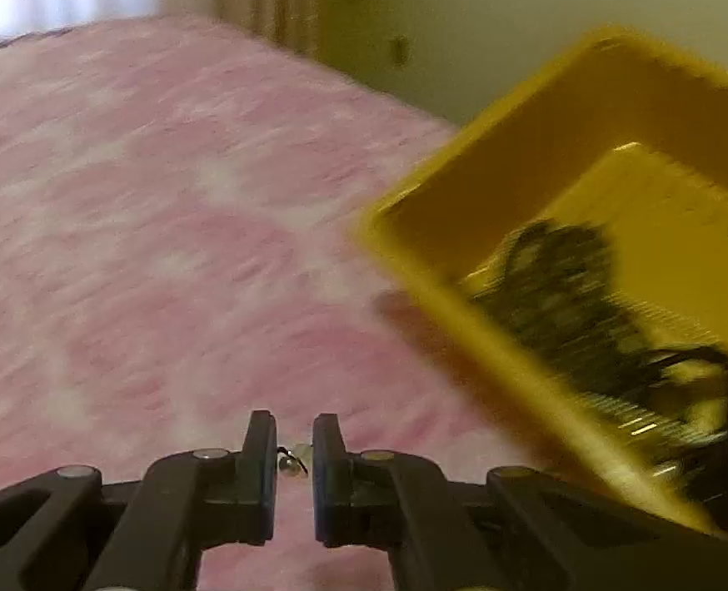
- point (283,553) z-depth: 209 millimeters.
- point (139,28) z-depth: 1050 millimeters.
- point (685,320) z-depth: 270 millimeters.
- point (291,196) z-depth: 454 millimeters.
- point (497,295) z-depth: 311 millimeters.
